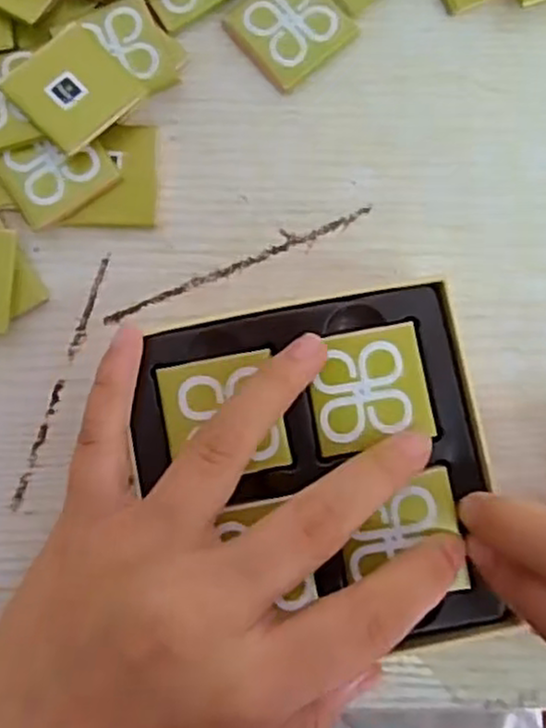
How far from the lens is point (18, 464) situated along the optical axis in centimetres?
24.8

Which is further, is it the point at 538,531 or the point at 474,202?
the point at 474,202

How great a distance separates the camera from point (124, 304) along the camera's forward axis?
251 mm

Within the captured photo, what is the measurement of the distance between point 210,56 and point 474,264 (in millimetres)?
121

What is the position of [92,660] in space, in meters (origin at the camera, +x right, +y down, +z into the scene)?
(-0.046, 0.074, 0.190)

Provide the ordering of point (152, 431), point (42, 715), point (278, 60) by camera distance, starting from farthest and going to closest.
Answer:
point (278, 60), point (152, 431), point (42, 715)

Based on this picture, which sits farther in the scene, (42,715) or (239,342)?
(239,342)

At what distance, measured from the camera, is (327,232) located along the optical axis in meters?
0.26

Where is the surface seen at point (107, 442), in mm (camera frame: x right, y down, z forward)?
(-47, 22, 205)

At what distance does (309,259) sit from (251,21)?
3.48 inches

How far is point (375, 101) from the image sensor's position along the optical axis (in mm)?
256

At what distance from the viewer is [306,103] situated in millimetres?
254

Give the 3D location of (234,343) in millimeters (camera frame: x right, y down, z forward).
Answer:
(-12, -7, 221)

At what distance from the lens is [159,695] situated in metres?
0.18

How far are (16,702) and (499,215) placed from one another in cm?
21.4

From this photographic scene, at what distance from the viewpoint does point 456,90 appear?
257 mm

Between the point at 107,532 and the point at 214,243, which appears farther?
the point at 214,243

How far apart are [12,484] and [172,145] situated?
5.15 inches

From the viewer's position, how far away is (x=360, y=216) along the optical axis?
0.26 m

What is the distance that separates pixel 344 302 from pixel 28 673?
0.14 meters

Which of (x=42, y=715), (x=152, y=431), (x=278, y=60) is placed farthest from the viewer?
(x=278, y=60)

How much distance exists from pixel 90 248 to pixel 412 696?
0.19m

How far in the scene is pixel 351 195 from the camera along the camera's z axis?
25.6 centimetres
